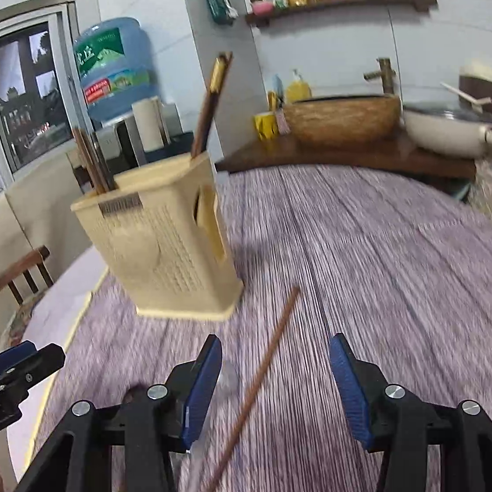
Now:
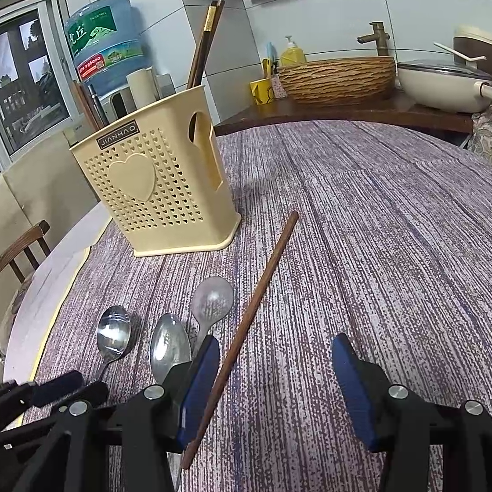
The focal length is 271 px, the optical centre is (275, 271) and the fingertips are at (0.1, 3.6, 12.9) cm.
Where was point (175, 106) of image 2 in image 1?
[181, 188]
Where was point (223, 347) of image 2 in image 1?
[227, 424]
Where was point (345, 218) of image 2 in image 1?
[346, 296]
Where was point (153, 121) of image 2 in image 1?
[157, 199]
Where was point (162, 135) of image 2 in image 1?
[166, 212]
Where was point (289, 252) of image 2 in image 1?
[290, 330]
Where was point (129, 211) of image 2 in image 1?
[132, 274]
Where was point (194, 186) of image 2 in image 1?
[197, 261]
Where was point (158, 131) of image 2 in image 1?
[162, 207]
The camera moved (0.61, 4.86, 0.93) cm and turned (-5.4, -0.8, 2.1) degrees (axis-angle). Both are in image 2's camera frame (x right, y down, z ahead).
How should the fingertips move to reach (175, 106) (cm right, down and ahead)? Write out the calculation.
Match in image 1: (181, 188)
Lens distortion: too large to triangulate
Depth by eye ≈ 16.9 cm
Right of the camera ≈ -7.7 cm
Down from the camera ≈ -12.6 cm
From the fingertips = (right, down, depth) − fingertips = (-7.7, -12.6, 16.9) − (0.1, 3.6, 12.9) = (-7.8, -16.2, 4.0) cm
Between the fingers? no
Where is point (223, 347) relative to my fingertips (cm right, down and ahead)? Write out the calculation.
Match in image 1: (227, 424)
Lens distortion: too large to triangulate
Depth by eye ≈ 18.3 cm
Right of the camera ≈ -3.7 cm
Down from the camera ≈ 5.3 cm
From the fingertips = (right, down, depth) − fingertips = (-3.7, 5.3, 18.3) − (0.1, 3.6, 12.9) = (-3.8, 1.7, 5.4) cm
Between the fingers? no
